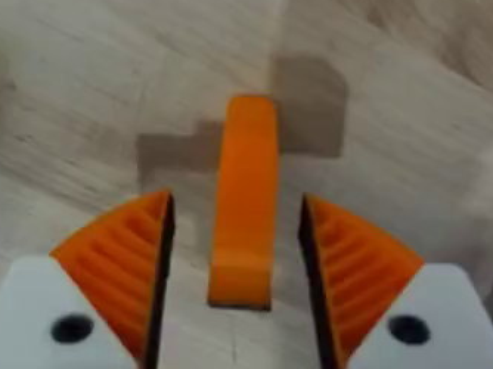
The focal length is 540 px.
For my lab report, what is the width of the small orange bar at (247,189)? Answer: 2.0 centimetres.
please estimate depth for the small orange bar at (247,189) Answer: 17.6 centimetres.
